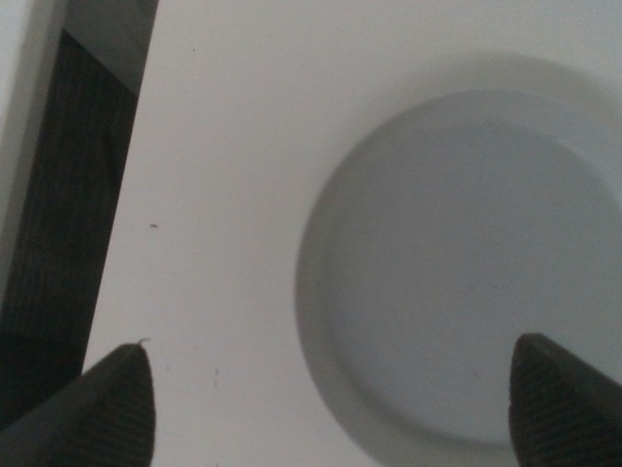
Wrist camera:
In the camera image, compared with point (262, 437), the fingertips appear higher.
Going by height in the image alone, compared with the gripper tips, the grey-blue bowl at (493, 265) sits higher.
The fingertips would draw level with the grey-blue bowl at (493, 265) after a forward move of 16.3 cm.
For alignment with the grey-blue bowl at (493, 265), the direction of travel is right.
